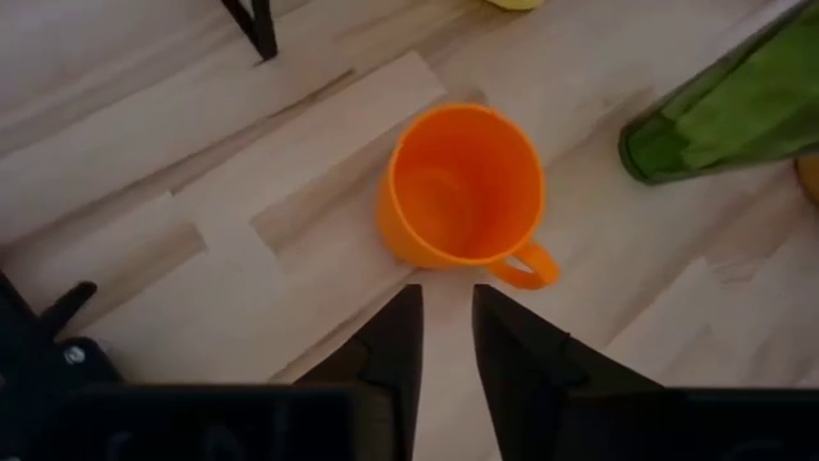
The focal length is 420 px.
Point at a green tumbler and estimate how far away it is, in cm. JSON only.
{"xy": [737, 121], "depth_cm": 24.5}
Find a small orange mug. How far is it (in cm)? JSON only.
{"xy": [462, 187], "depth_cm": 29.9}
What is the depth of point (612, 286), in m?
0.33
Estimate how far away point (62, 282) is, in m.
0.25
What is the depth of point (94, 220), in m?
0.26
